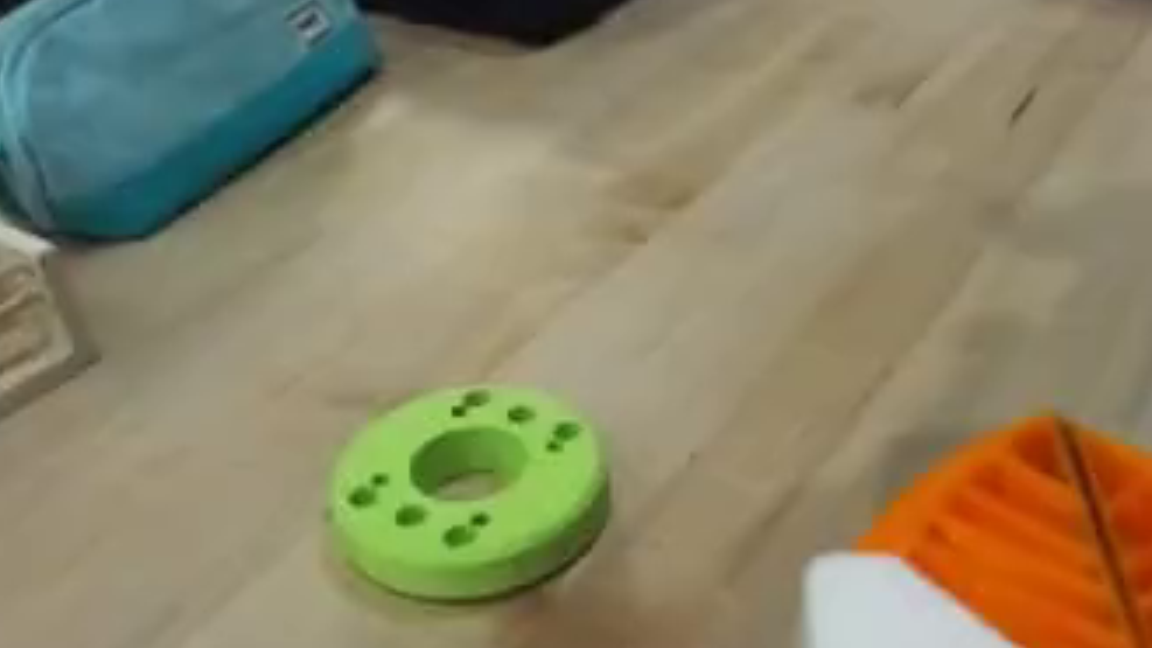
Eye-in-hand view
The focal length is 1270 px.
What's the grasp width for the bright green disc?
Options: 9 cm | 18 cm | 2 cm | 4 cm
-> 9 cm
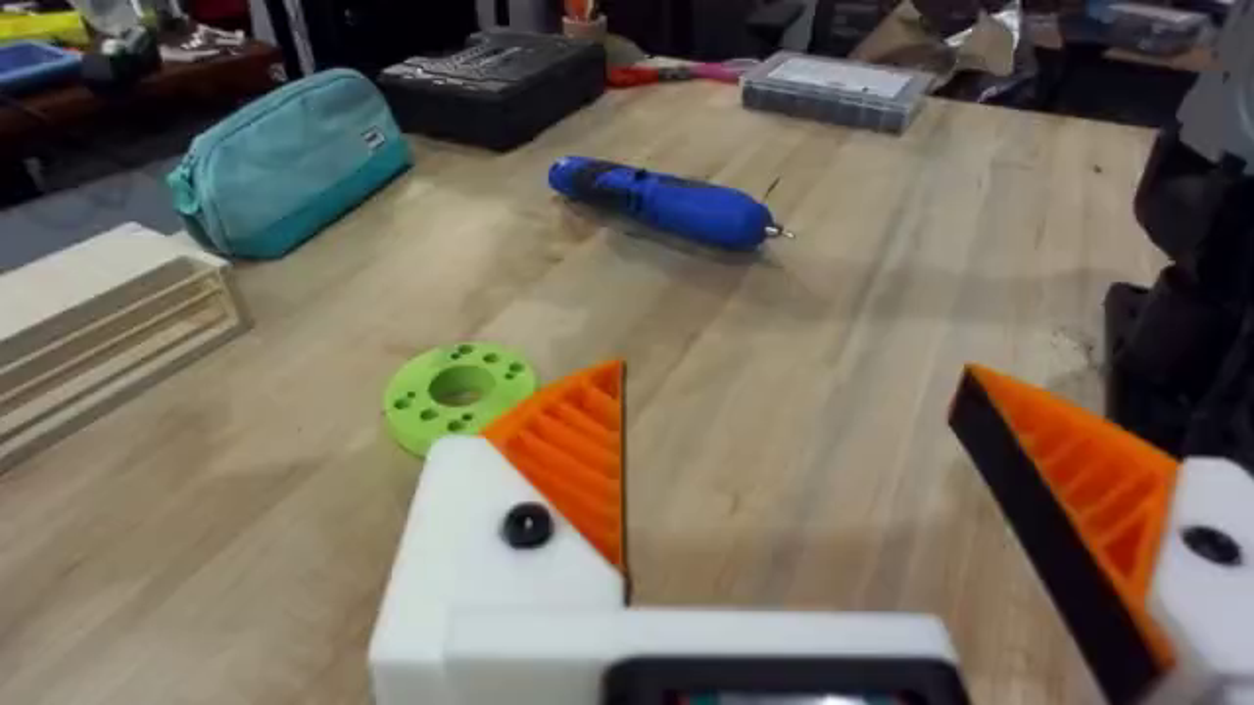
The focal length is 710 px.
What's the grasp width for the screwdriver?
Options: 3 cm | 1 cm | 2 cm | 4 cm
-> 4 cm
